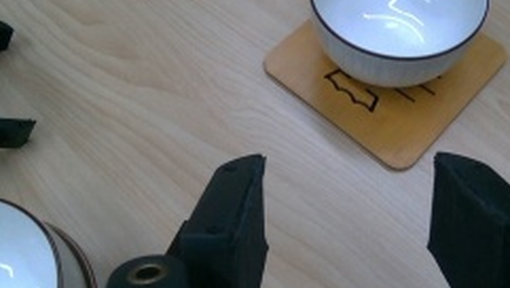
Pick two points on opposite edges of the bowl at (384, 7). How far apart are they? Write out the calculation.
True size ~ 11.2 cm
Edges: (312, 7), (487, 7)
Size in the image = 487 - 312 = 175 px
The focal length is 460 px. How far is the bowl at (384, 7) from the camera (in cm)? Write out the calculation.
Depth = focal length * true size / size in the image = 460 * 11.2 / 175 = 29.4 cm
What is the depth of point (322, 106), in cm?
33.6
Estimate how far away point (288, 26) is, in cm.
37.4
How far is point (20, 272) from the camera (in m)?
0.204
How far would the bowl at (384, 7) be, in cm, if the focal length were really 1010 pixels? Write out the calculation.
Depth = focal length * true size / size in the image = 1010 * 11.2 / 175 = 64.6 cm
